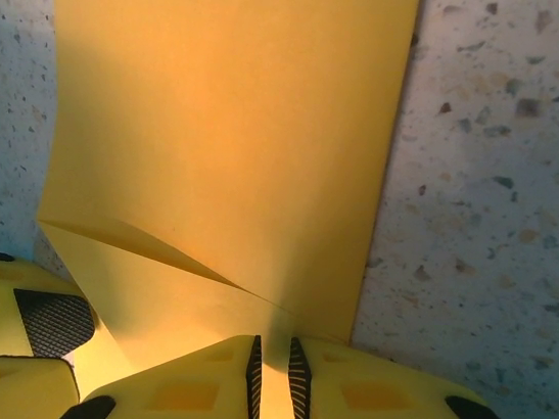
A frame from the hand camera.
The sheet @ [231, 110] is at a depth of 8.6 cm.
When the spot at pixel [82, 87] and the spot at pixel [226, 355] are compared by distance to the camera, the closer is the spot at pixel [226, 355].
Looking through the camera, the spot at pixel [75, 140] is about 11.3 cm away.
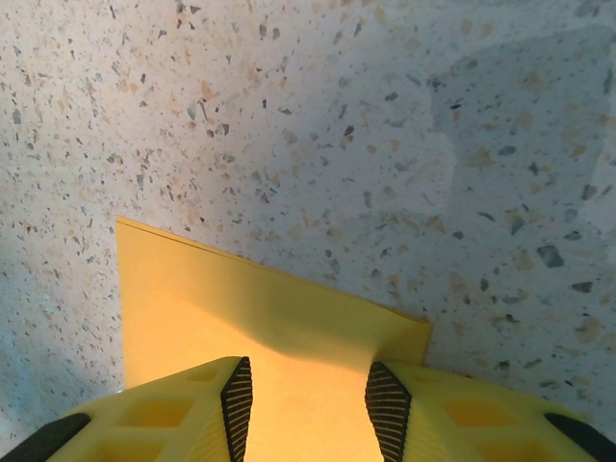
The spot at pixel [297, 227] is at a depth of 8.9 cm.
When the sheet @ [241, 318] and the spot at pixel [109, 424] are compared by distance to the camera, the closer is the spot at pixel [109, 424].
Looking through the camera, the spot at pixel [170, 351] is about 12.1 cm away.
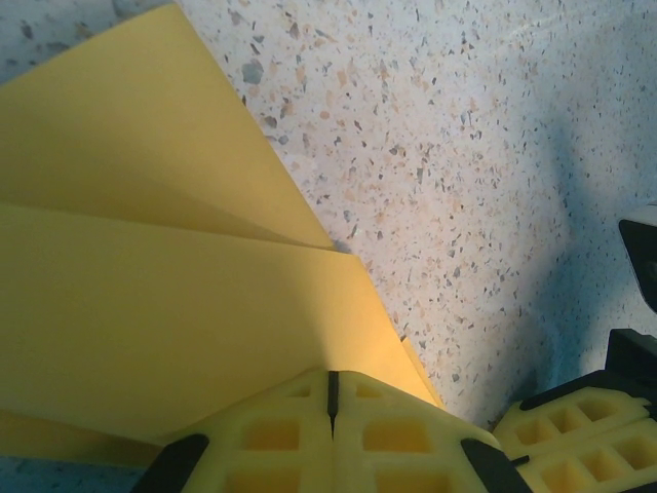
The spot at pixel [433, 240] is at a depth of 11.9 cm.
When the paper plane @ [154, 298] and the spot at pixel [511, 197] are compared by distance to the camera, the closer is the paper plane @ [154, 298].
Looking through the camera, the spot at pixel [337, 134] is about 9.3 cm away.
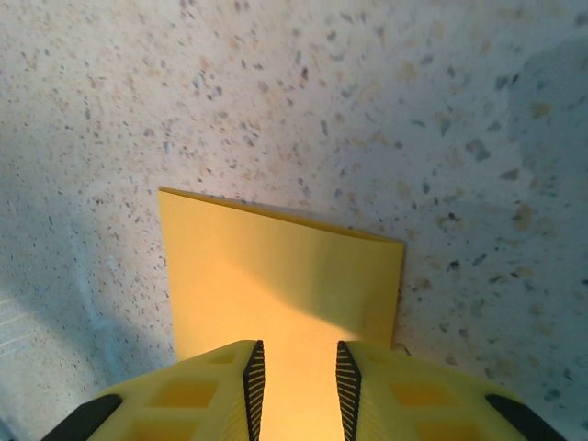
The spot at pixel [428, 188] is at a depth of 7.9 cm.
When the spot at pixel [537, 327] and the paper @ [277, 277] are compared by distance to the camera, the closer is the spot at pixel [537, 327].
Looking through the camera, the spot at pixel [274, 197] is about 10.5 cm away.
